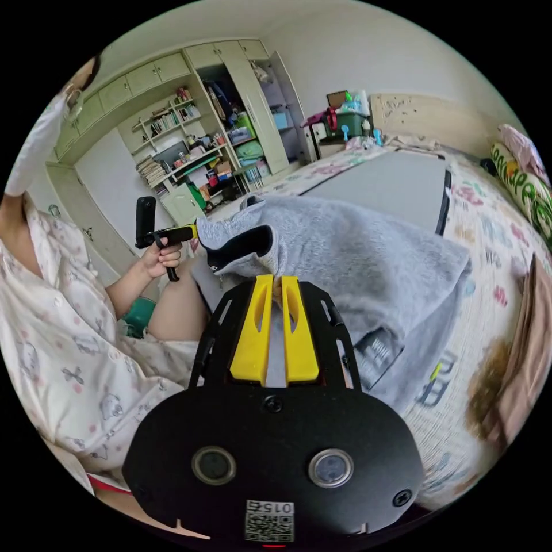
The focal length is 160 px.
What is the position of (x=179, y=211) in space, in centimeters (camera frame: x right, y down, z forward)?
(-137.8, -100.3, 194.2)

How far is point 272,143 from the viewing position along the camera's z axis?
2074 mm

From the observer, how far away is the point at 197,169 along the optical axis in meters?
1.975

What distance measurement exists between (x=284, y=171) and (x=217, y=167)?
3.775ft

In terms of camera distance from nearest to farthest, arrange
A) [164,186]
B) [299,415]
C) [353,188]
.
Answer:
[299,415]
[353,188]
[164,186]

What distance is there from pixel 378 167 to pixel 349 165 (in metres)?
0.205

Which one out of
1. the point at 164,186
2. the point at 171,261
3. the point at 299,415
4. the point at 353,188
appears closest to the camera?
the point at 299,415

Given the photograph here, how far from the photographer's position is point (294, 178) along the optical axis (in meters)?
0.802

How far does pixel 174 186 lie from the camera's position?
1.844 m

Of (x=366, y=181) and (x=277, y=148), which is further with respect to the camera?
(x=277, y=148)

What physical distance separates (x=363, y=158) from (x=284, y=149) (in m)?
2.444

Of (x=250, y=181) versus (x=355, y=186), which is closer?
(x=355, y=186)

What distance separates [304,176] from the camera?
2.547ft

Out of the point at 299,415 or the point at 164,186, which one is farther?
the point at 164,186

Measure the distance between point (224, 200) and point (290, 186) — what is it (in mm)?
2396

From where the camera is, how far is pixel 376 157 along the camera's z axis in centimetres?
72.4

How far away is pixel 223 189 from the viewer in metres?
2.418

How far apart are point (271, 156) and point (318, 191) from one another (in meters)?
2.432

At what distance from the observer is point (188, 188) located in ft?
6.704

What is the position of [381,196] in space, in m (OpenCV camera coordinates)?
(0.302, -0.242, 0.368)

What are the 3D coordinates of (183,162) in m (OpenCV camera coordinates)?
(-1.307, -1.670, 1.679)

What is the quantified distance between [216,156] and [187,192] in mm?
672

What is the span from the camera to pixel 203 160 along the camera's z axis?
1807 mm
